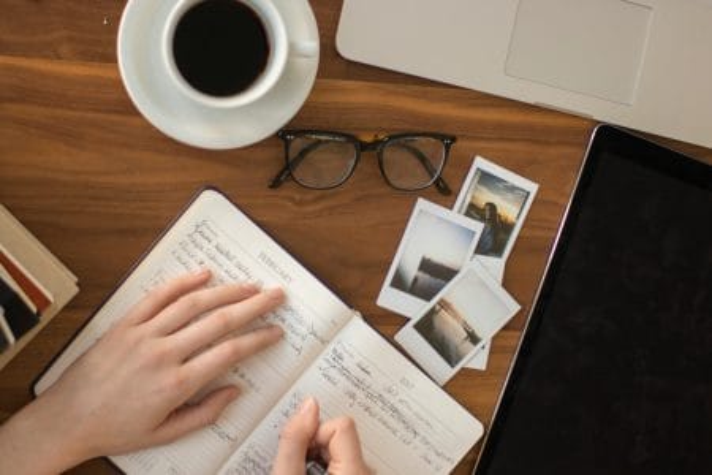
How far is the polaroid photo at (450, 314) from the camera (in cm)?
85.4
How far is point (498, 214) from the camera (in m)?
0.865
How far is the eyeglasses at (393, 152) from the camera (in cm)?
82.4
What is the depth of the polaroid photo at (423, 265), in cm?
84.8
